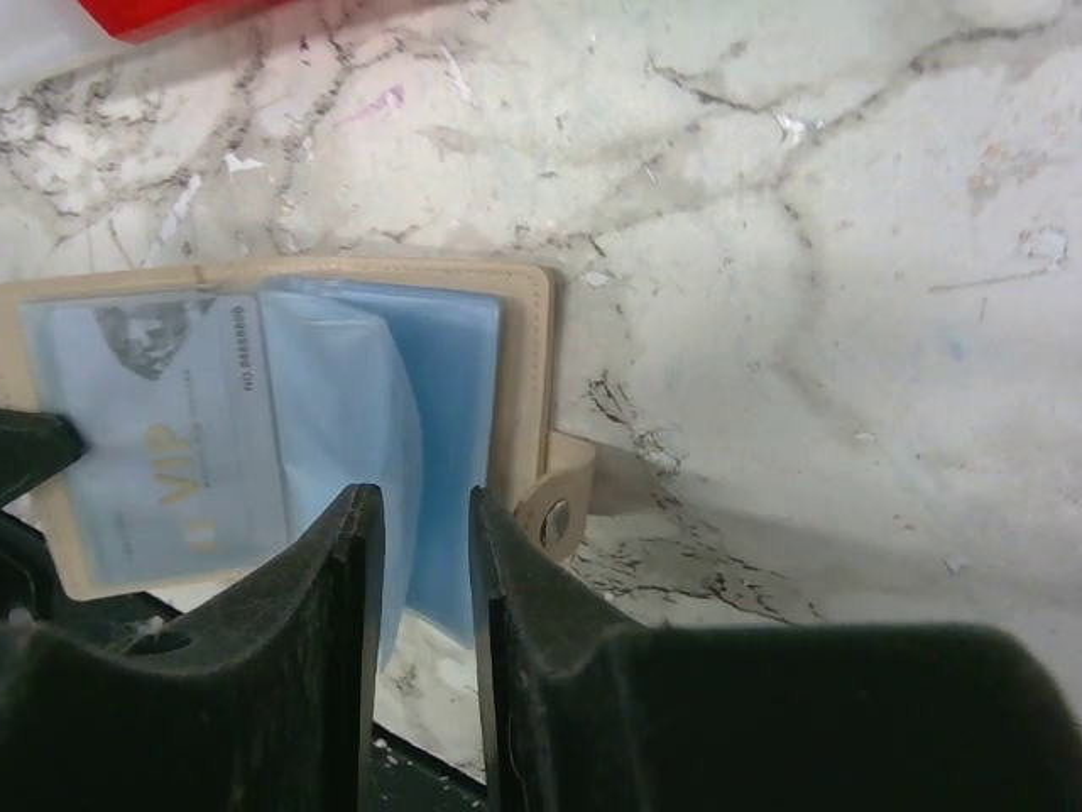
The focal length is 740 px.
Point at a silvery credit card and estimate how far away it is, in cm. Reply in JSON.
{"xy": [149, 359], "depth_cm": 19.6}
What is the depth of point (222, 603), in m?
0.088
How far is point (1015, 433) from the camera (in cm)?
13.0
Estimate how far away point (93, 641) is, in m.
0.346
